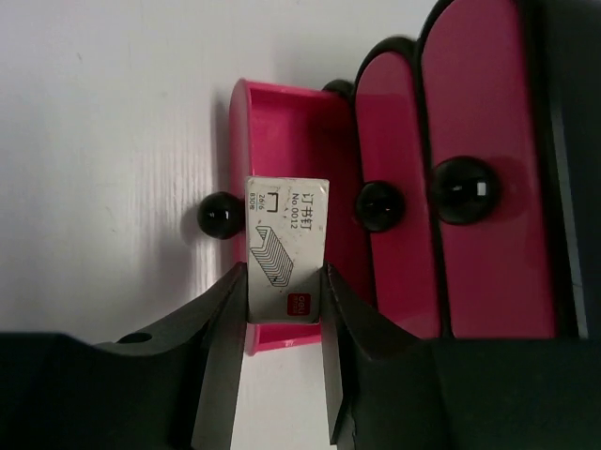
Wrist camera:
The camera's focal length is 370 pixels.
Q1. Which sits closer to the camera, the round black knob at (218, 216) or pixel (211, 346), in this frame?
A1. Pixel (211, 346).

Q2. Can the camera see the bottom drawer right now?
A2. Yes.

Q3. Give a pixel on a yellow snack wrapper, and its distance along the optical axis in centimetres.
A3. I don't see the yellow snack wrapper anywhere in the frame.

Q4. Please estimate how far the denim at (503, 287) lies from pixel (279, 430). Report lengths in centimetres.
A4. I can't spot any denim.

